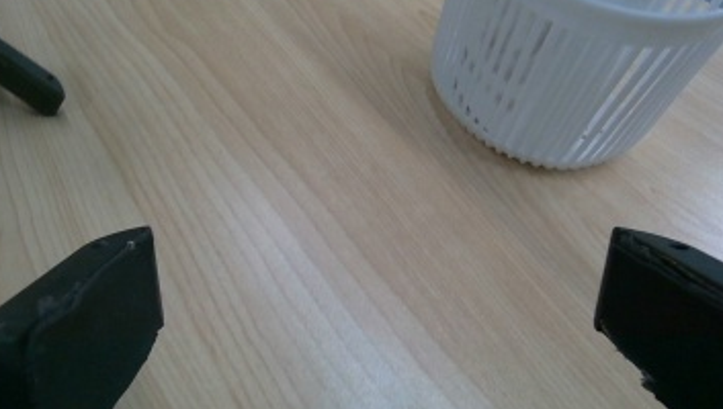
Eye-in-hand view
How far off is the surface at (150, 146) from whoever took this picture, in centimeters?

22.9 cm, roughly.

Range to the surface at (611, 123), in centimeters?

20.5 cm, roughly.

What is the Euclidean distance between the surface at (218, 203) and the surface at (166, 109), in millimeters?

Roughly 77 mm in a straight line.

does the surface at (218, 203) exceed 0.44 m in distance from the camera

Nope.

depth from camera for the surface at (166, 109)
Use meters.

Estimated at 0.247 m.

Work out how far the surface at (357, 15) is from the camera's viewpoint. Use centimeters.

It's 32.2 cm away.

